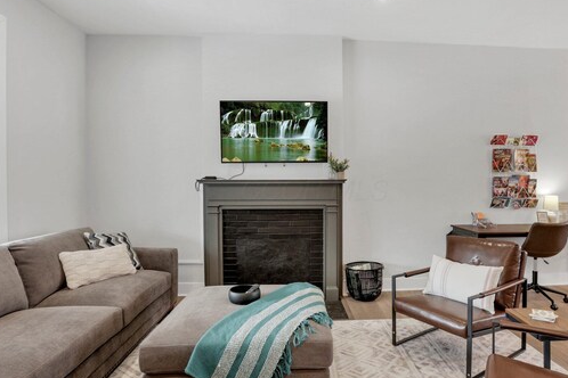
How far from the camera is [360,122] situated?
3935mm

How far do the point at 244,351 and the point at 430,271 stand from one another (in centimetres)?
160

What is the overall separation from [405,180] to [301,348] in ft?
8.71

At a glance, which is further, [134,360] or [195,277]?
[195,277]

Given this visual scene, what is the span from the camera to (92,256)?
295 centimetres

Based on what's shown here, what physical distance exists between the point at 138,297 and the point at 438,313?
2111mm

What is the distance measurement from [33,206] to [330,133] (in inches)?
111

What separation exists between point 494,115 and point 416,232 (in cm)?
165

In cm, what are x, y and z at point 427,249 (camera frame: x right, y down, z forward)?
(165, 70, 396)

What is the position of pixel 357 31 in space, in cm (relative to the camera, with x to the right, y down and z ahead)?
(77, -164, 364)

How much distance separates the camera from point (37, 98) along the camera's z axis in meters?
3.30

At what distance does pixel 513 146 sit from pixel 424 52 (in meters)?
1.50

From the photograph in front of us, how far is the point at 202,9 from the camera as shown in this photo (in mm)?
3300

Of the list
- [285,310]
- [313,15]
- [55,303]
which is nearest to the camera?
[285,310]

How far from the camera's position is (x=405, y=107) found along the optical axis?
3940 mm

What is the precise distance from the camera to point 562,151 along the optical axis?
156 inches

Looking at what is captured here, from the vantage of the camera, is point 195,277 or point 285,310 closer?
point 285,310

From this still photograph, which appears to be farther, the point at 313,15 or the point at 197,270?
the point at 197,270

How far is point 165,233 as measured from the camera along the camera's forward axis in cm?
403

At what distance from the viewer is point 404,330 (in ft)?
9.31

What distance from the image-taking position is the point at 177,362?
5.99 feet

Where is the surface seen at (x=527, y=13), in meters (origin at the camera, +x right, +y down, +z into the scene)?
(2.25, -1.63, 3.09)

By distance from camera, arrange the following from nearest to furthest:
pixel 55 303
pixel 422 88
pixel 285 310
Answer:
1. pixel 285 310
2. pixel 55 303
3. pixel 422 88
